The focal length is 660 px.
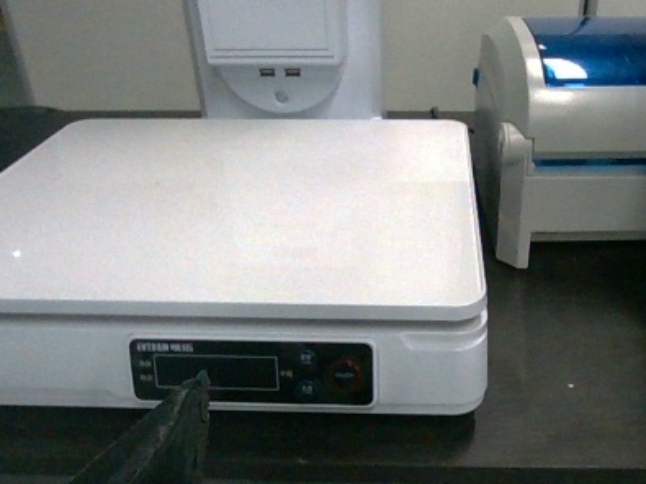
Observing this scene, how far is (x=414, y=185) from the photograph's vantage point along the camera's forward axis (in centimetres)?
46.7

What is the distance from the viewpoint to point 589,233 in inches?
20.65

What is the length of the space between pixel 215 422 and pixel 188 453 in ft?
1.035

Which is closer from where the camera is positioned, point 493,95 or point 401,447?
point 401,447

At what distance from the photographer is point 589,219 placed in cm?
49.3

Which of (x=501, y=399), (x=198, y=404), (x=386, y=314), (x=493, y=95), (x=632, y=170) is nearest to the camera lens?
(x=198, y=404)

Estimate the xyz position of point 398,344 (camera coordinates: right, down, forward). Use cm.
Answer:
(4.0, 5.4, 34.8)

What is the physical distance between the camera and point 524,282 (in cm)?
50.9

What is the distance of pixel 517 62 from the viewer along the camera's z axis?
0.478 meters

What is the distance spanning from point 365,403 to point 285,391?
0.144 ft

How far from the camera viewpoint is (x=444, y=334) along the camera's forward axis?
34.5 centimetres

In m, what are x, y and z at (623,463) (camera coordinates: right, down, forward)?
(0.166, 0.124, 0.347)

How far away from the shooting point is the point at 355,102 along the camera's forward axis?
0.662 meters

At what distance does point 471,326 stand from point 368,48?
0.364 metres

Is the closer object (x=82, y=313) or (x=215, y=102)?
(x=82, y=313)

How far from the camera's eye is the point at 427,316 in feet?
1.117

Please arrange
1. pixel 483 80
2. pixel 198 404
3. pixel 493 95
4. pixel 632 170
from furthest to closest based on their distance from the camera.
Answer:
1. pixel 483 80
2. pixel 493 95
3. pixel 632 170
4. pixel 198 404

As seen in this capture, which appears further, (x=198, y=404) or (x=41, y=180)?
(x=41, y=180)

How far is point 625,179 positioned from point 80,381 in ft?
1.268

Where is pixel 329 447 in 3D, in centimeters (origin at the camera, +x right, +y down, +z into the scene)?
(0.4, 11.7, 37.6)

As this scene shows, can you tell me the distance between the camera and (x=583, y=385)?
403 mm

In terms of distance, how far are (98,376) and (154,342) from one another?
0.141ft

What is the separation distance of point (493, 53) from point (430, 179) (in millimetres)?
142
